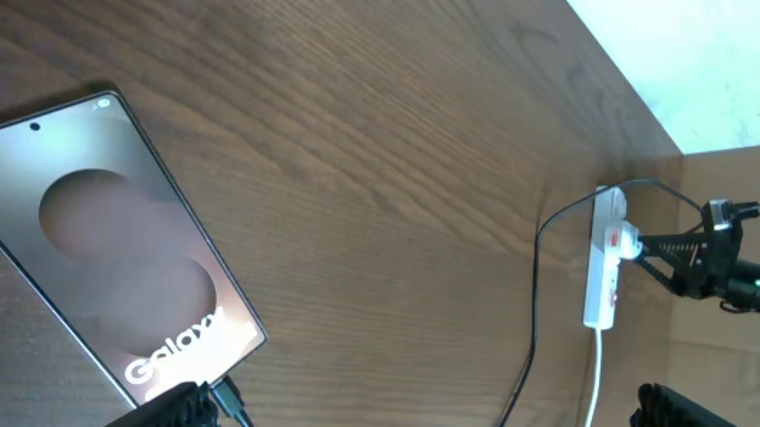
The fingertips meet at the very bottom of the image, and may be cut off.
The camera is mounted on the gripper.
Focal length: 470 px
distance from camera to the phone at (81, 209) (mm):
221
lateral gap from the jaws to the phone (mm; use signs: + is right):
-168
